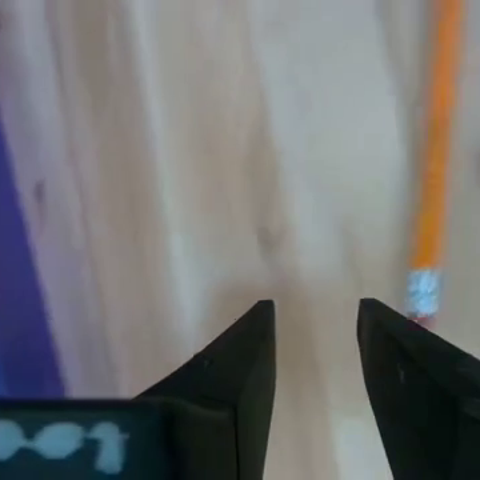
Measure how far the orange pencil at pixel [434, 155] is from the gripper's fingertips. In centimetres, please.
6.8
